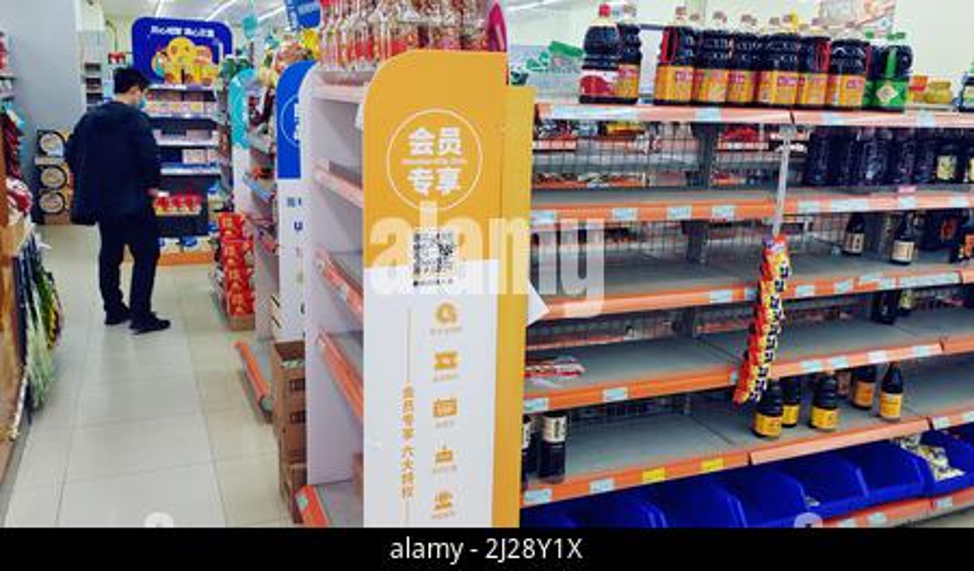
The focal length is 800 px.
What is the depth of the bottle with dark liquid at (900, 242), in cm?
322.9
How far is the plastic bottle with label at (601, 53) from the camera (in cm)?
241.3
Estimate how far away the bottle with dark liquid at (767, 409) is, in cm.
293.8
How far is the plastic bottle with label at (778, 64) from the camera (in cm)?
264.5
